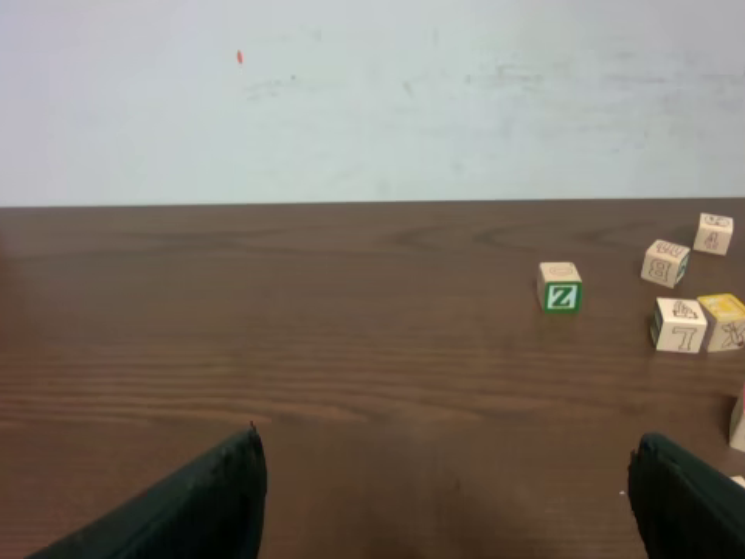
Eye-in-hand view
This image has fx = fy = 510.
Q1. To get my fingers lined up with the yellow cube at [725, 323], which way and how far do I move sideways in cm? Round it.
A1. 20 to the right

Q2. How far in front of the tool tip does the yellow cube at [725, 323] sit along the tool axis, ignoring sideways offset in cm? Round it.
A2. 24

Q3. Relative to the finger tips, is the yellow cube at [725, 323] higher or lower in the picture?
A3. higher

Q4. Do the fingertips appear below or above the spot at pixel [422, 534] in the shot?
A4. above

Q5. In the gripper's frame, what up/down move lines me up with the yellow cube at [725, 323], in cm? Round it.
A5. 11 down

